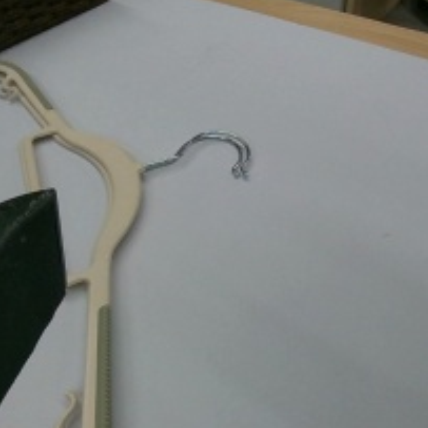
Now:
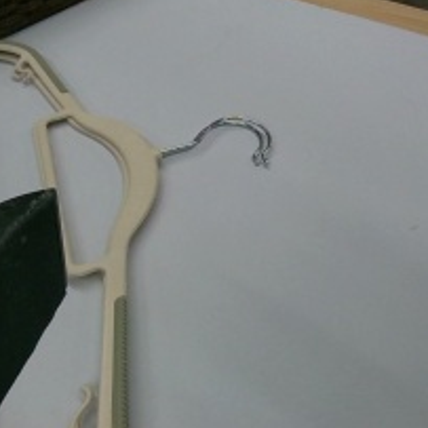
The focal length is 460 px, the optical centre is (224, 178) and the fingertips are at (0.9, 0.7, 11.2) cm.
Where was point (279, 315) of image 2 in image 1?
[261, 321]
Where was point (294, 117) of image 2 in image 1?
[272, 131]
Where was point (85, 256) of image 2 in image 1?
[70, 267]
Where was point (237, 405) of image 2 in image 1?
[220, 408]
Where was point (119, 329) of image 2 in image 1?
[103, 337]
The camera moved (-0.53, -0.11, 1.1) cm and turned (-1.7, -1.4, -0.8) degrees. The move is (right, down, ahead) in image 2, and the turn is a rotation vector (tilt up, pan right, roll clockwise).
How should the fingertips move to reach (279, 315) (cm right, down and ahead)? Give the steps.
Same point in image 1: (261, 321)
Lens distortion: small
Corrected for the turn = (261, 321) rotated by (1.7, 1.4, 0.8) degrees = (270, 307)
Shift in x = 270 − 279 = -9 px, too small to triangulate
Depth ≈ 23.2 cm
Right of the camera = (x − centre x) × depth / focal length = (279 − 224) × 23.2 / 460 = 2.8 cm
Down from the camera = (y − centre y) × depth / focal length = (315 − 178) × 23.2 / 460 = 6.9 cm
Offset = (right, down, depth) − fingertips = (2.8, 6.9, 23.2) − (0.9, 0.7, 11.2) = (1.9, 6.2, 12.0) cm
Between the fingers? no
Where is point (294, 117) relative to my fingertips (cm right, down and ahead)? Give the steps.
Same point in image 1: (272, 131)
Lens distortion: small, but the parallax is too slight for a reliable depth
Depth ≈ 34.5 cm
Right of the camera = (x − centre x) × depth / focal length = (294 − 224) × 34.5 / 460 = 5.2 cm
Down from the camera = (y − centre y) × depth / focal length = (117 − 178) × 34.5 / 460 = -4.6 cm
Offset = (right, down, depth) − fingertips = (5.2, -4.6, 34.5) − (0.9, 0.7, 11.2) = (4.3, -5.3, 23.3) cm
Between the fingers? no
